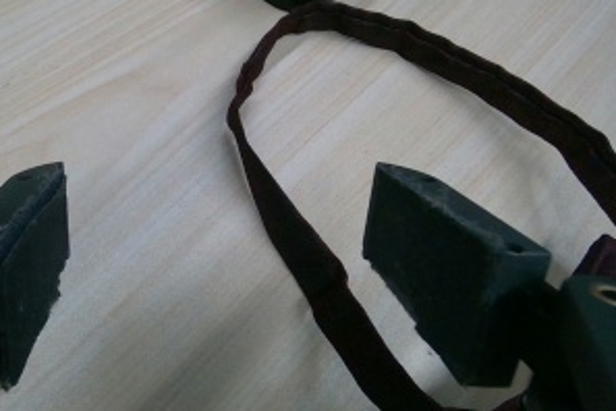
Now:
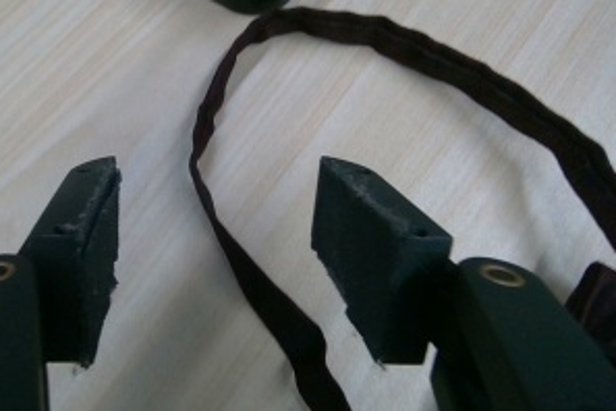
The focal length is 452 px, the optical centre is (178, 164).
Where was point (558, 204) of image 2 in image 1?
[562, 197]
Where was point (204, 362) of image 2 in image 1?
[221, 289]
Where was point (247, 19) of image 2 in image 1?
[289, 11]
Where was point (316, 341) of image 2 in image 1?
[335, 280]
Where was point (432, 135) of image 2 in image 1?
[448, 127]
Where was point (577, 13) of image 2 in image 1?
[575, 52]
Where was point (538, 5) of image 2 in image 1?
[541, 41]
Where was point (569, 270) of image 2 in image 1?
[572, 254]
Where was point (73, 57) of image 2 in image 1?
[127, 20]
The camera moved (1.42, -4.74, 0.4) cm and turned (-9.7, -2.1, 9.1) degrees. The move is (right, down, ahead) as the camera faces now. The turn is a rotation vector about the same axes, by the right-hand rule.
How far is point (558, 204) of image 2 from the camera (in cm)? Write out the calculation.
Match in image 1: (562, 197)
Lens distortion: small
Without the rotation = (562, 197) rotated by (9.7, 2.1, -9.1) degrees = (591, 55)
Disparity in y = 55 - 204 = -149 px
Pixels from centre = 55 - 164 = -109 px
Depth = (focal length * move down - pixels from centre * move ahead) / disparity = (452 * (-4.74) - (-109) * 0.4) / (-149) = (-2142.48 - (-43.6)) / (-149) = -2098.88 / (-149) = 14.1 cm
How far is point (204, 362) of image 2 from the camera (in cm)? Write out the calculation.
Match in image 1: (221, 289)
Lens distortion: small
Without the rotation = (221, 289) rotated by (9.7, 2.1, -9.1) degrees = (249, 201)
Disparity in y = 201 - 362 = -161 px
Pixels from centre = 201 - 164 = 37 px
Depth = (focal length * move down - pixels from centre * move ahead) / disparity = (452 * (-4.74) - 37 * 0.4) / (-161) = (-2142.48 - 14.8) / (-161) = -2157.28 / (-161) = 13.4 cm
